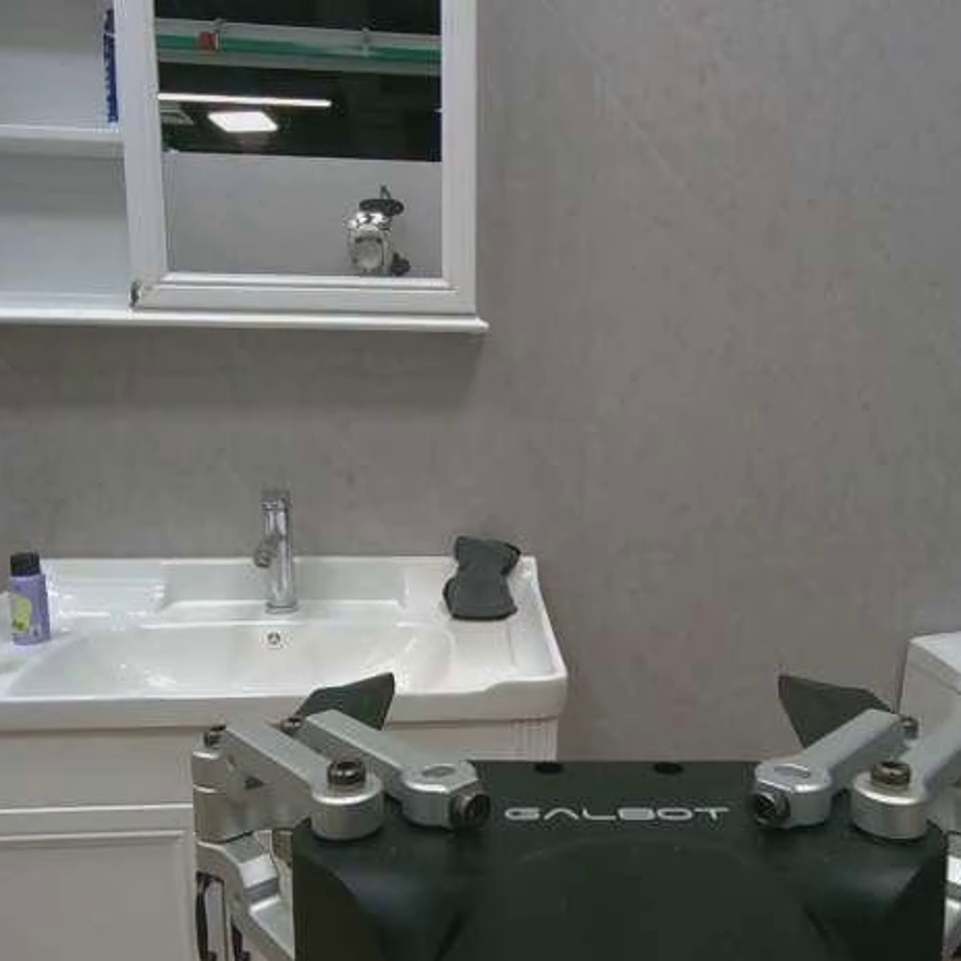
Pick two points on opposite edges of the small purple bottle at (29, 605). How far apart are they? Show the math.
True size ≈ 12.4 cm
Opposite edges: (25, 552), (32, 643)
Size in pixels = sqrt((32 - 25)^2 + (643 - 552)^2) = 91 px
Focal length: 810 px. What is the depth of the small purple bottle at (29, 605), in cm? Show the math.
Depth = focal length * true size / size in pixels = 810 * 12.4 / 91 = 110.4 cm
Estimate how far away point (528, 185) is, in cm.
123.1
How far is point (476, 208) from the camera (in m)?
1.14
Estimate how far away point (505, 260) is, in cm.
125.2
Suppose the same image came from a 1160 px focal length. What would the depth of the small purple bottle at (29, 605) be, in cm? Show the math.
Depth = focal length * true size / size in pixels = 1160 * 12.4 / 91 = 158.1 cm
